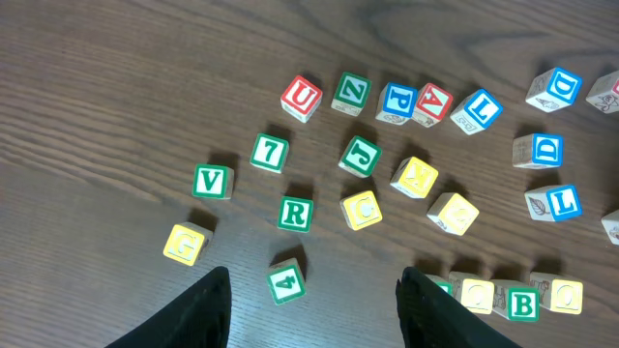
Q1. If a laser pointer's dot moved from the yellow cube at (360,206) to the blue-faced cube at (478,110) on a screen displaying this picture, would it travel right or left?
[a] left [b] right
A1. [b]

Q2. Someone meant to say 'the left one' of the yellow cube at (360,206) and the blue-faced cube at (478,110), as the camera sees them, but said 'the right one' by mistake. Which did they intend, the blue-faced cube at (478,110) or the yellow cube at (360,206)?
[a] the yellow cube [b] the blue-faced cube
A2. [a]

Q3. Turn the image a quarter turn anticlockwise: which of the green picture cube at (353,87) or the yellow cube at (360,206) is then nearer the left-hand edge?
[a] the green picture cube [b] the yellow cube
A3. [a]

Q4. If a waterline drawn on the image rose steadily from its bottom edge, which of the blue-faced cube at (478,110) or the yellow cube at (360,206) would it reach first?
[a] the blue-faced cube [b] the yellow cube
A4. [b]

